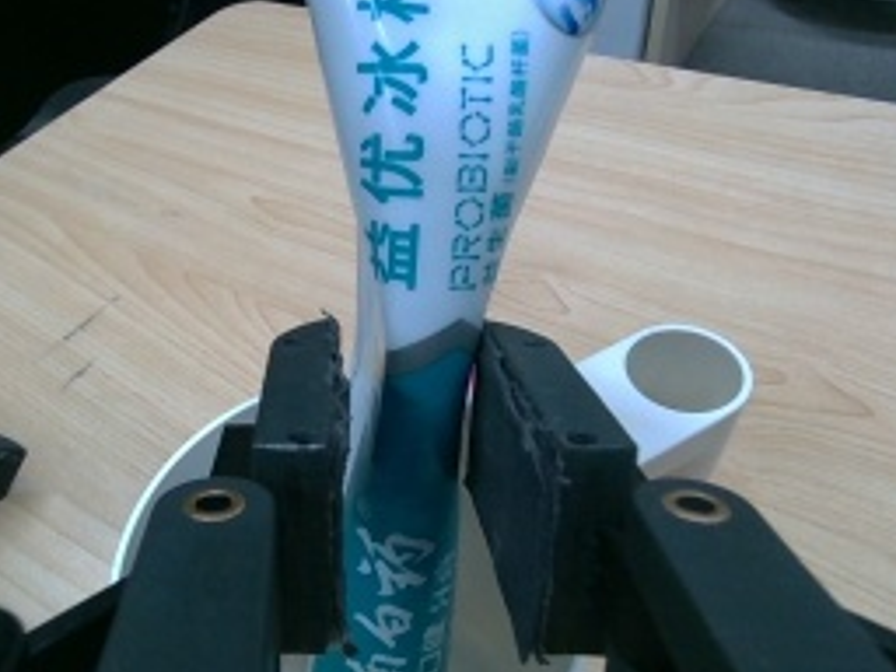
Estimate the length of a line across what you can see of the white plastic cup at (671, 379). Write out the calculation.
Real size ≈ 2.5 cm
Edges: (640, 331), (720, 454)
Apparent size = √((720 - 640)² + (454 - 331)²) = 147 px
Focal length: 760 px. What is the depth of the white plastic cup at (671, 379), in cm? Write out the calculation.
Distance = focal length × real size / apparent size = 760 × 2.5 / 147 = 12.9 cm
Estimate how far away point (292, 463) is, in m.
0.075
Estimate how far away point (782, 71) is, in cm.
142.2
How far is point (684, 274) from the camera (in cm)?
28.3
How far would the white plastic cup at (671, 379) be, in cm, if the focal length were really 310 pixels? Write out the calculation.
Distance = focal length × real size / apparent size = 310 × 2.5 / 147 = 5.3 cm
